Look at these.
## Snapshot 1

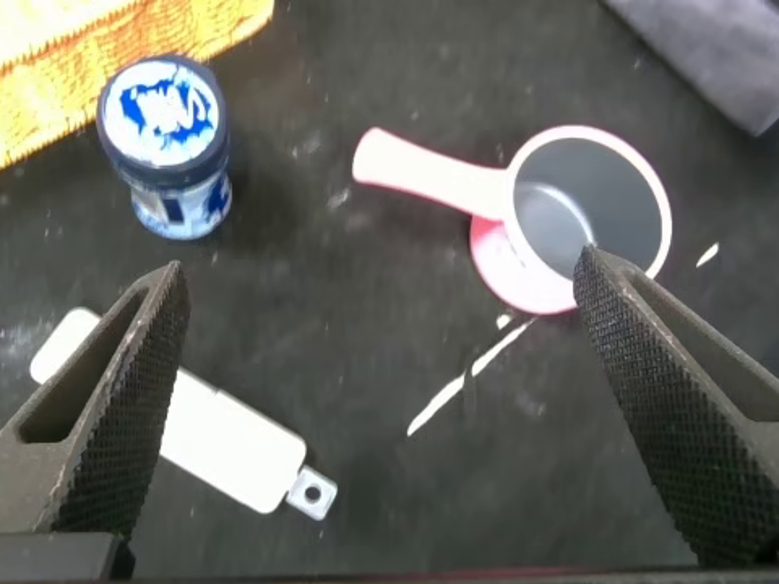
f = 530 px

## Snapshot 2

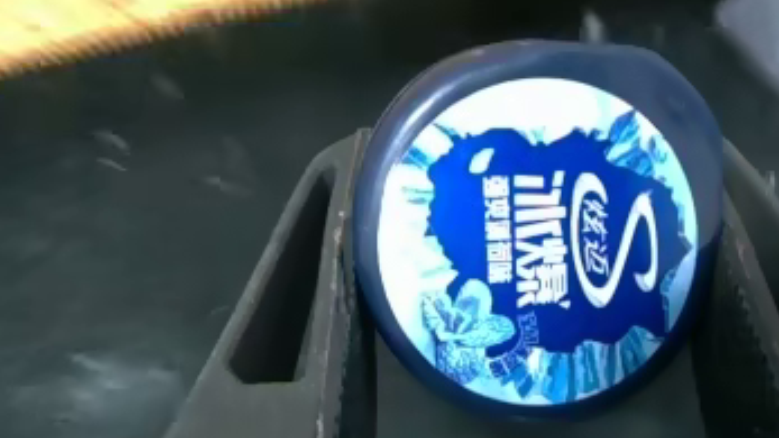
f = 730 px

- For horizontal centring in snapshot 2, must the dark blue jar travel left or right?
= left
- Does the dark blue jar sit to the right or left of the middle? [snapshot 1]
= left
